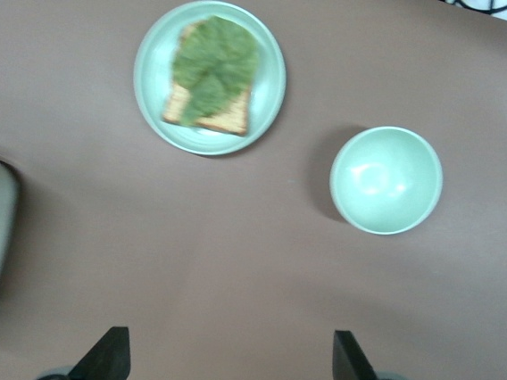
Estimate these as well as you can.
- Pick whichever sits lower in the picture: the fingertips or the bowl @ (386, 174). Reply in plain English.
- The fingertips are lower in the picture.
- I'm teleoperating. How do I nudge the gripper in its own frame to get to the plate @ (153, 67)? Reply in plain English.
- Roughly 12.7 cm to the left, 24.0 cm up and 32.6 cm forward.
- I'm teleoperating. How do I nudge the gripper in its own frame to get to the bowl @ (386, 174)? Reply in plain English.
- Roughly 19.0 cm to the right, 9.4 cm up and 31.3 cm forward.
